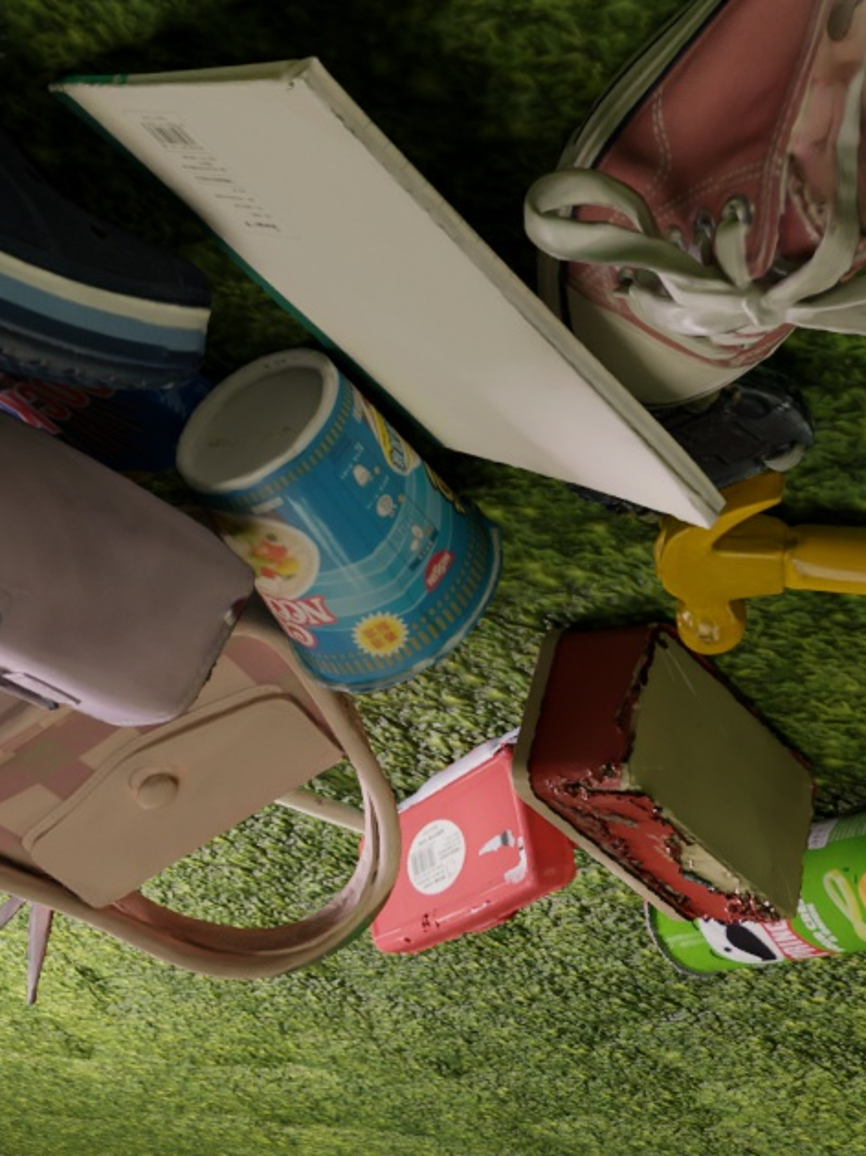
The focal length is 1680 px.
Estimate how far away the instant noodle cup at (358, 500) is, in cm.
64.6
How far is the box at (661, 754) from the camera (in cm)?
77.5
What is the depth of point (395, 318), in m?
0.530
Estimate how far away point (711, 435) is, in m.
0.579
